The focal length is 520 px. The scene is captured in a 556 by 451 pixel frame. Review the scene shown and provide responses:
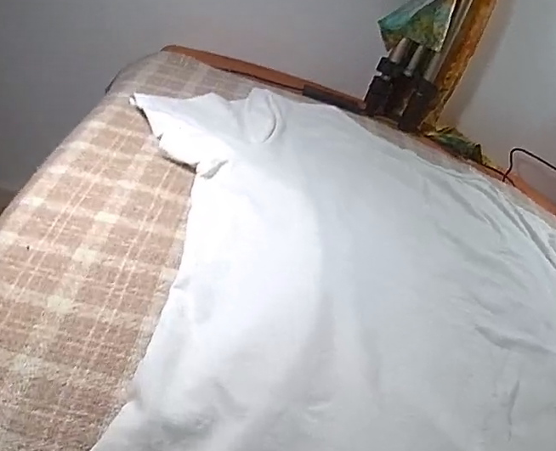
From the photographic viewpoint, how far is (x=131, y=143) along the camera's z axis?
37.8cm

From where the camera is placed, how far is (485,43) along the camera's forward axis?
0.624 metres

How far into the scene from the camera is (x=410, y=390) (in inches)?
10.17

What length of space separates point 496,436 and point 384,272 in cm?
12.7

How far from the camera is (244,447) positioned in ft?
0.652

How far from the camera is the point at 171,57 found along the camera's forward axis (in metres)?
0.568

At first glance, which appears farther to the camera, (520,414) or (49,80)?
(49,80)

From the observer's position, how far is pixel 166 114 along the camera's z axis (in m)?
0.424

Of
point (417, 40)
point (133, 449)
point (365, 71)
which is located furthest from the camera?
point (365, 71)

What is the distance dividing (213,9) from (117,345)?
0.519 m

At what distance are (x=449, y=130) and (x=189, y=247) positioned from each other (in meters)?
0.504

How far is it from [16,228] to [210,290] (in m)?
0.114

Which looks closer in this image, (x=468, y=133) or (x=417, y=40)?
(x=417, y=40)

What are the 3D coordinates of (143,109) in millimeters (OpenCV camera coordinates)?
(-106, -100, 416)

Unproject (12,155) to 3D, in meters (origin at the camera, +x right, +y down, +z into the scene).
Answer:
(-0.398, -0.128, 0.731)

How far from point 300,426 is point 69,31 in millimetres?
615

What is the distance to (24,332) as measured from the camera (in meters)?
0.210

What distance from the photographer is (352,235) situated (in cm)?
36.2

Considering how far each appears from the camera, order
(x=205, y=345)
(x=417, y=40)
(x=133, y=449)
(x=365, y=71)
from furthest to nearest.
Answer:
(x=365, y=71) > (x=417, y=40) > (x=205, y=345) > (x=133, y=449)

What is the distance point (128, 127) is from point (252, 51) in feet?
1.009

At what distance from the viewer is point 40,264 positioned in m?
0.248

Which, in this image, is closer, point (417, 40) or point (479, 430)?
point (479, 430)

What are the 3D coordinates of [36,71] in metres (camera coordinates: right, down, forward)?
(-0.321, -0.236, 0.661)
